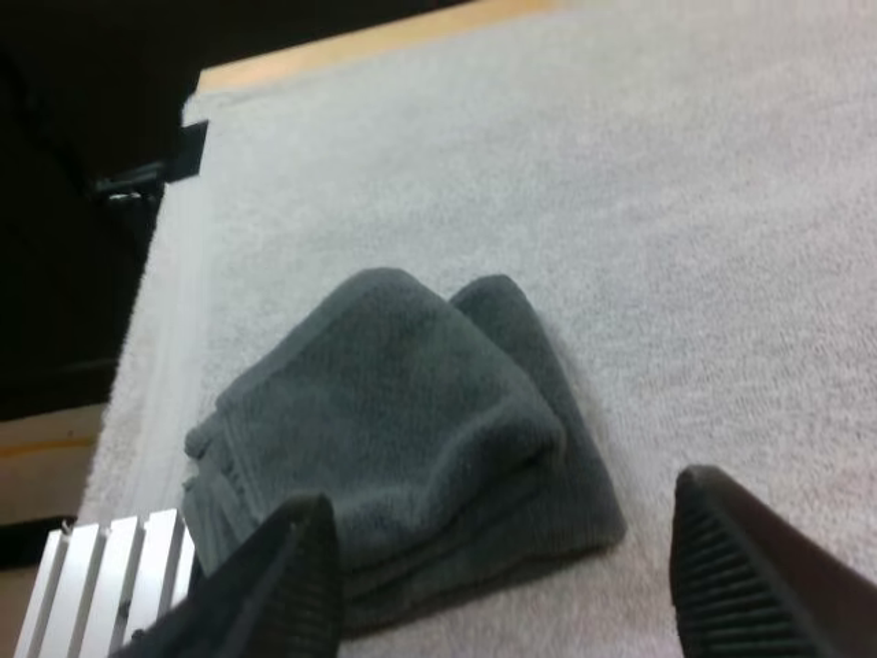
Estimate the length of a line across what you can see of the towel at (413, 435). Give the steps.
True span ≈ 15.1 cm
Endpoints: (186, 520), (564, 380)
Apparent span = √((564 − 186)² + (520 − 380)²) = 403 px
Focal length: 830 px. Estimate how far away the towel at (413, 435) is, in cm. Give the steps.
Distance = focal length × true span ÷ apparent span = 830 × 15.1 ÷ 403 = 31.1 cm
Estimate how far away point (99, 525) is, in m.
0.335
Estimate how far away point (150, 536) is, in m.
0.323
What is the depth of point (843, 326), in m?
0.325
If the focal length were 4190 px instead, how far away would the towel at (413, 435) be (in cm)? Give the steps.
Distance = focal length × true span ÷ apparent span = 4190 × 15.1 ÷ 403 = 157.0 cm
